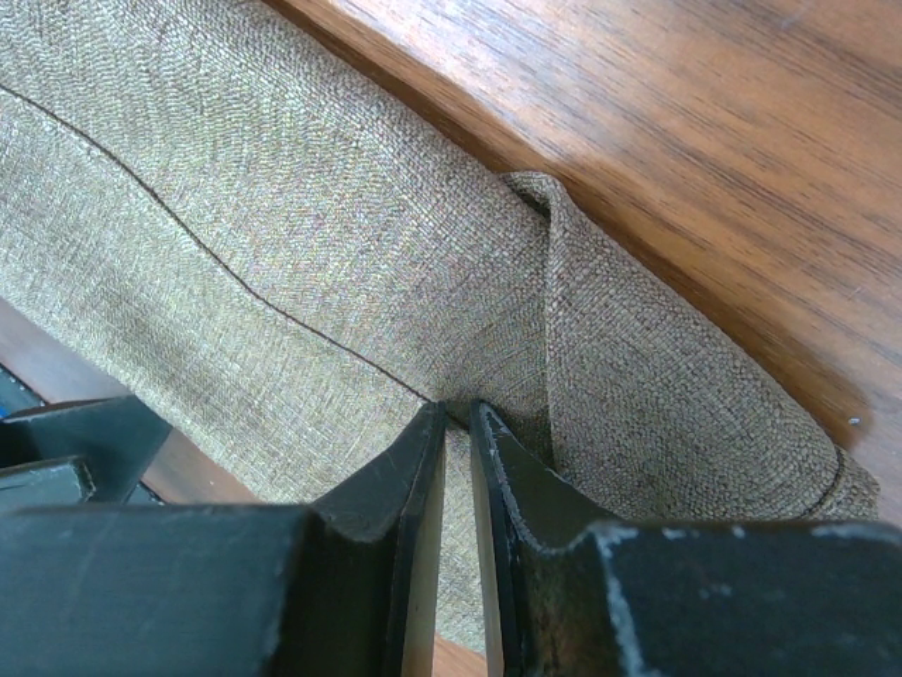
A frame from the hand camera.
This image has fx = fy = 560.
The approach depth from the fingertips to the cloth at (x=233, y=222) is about 3.4 centimeters.
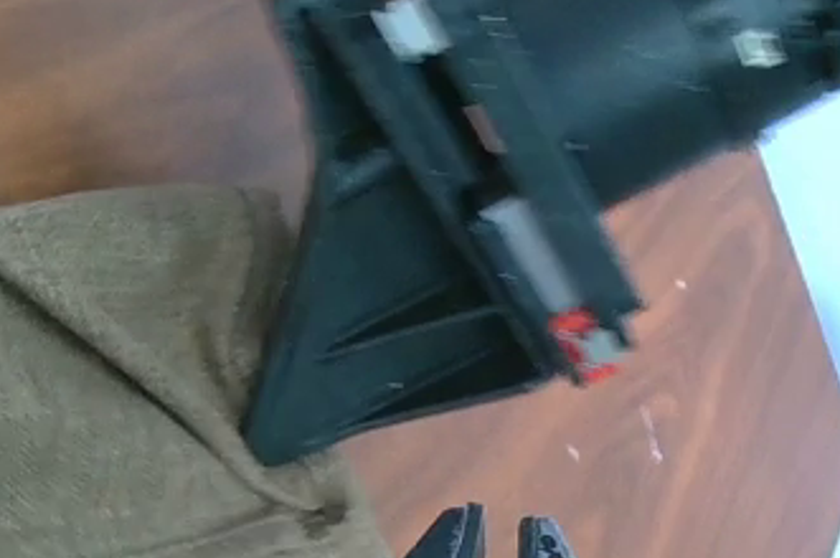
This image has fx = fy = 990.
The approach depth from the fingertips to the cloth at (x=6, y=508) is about 3.5 centimeters.
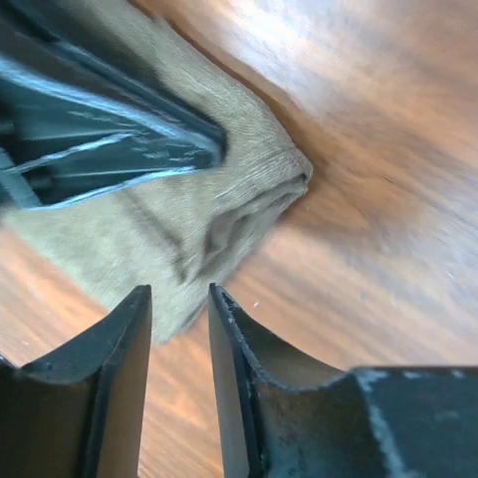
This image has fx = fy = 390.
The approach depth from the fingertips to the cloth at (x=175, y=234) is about 4.8 centimeters.
